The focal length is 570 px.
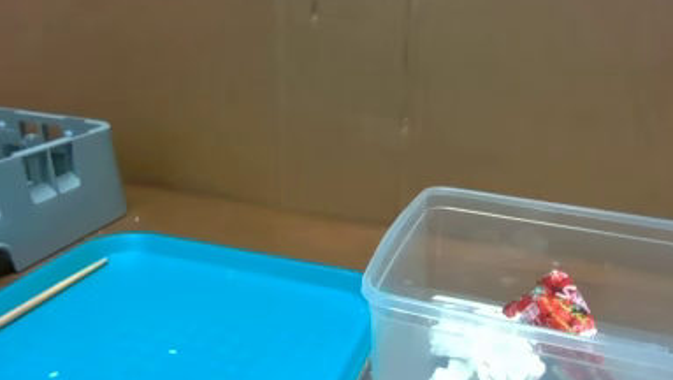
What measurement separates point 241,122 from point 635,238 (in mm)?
444

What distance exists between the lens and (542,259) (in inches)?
17.46

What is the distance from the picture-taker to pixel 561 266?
44.1 centimetres

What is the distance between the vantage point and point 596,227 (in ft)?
1.395

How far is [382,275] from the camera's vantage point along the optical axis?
339 mm

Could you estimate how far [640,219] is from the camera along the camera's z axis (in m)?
0.418

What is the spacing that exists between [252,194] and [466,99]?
0.943ft

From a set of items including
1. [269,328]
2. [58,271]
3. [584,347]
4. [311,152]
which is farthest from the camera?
[311,152]

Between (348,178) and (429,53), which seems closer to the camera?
(429,53)

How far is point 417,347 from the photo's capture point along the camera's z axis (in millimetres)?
312

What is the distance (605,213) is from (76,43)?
0.643 meters

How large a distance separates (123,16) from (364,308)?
0.461 meters

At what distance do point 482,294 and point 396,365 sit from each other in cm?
16.9

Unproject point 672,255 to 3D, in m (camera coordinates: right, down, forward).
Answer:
(0.254, 0.049, 0.411)

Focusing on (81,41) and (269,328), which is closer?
(269,328)

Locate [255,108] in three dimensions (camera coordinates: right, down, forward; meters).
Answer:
(-0.091, -0.092, 0.669)

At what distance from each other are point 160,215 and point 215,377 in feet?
1.044

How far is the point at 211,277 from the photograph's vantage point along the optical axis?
1.717ft

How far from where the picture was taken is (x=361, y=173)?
0.647m

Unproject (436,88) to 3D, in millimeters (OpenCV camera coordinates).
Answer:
(103, -102, 584)

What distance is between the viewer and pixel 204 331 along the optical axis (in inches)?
17.34

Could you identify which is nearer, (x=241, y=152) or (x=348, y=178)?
(x=348, y=178)

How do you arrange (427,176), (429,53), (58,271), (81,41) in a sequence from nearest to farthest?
(58,271)
(429,53)
(427,176)
(81,41)
